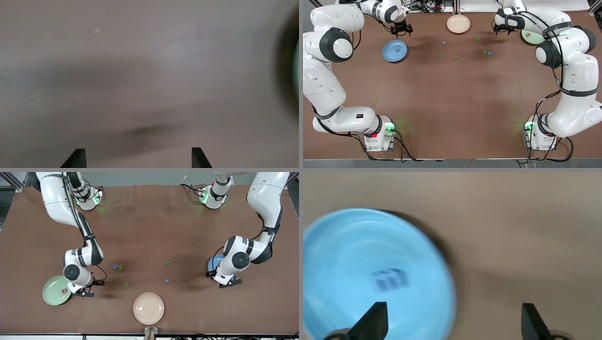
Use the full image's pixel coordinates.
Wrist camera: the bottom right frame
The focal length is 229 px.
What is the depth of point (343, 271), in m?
0.281
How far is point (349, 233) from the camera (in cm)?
26.9
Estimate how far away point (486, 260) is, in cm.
26.2
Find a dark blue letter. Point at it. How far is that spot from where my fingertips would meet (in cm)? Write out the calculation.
Where the fingertips would meet: pixel (454, 315), depth ≈ 16.4 cm
Dark blue letter: pixel (391, 279), depth ≈ 27.1 cm
Ahead = object depth - fingertip depth = 27.1 - 16.4 = 10.7 cm
Right of the fingertips ≈ -8.2 cm
Down from the fingertips ≈ -0.3 cm
Straight-line distance = √(ahead² + right² + down²) = √(10.7² + (-8.2)² + (-0.3)²) = 13.5 cm
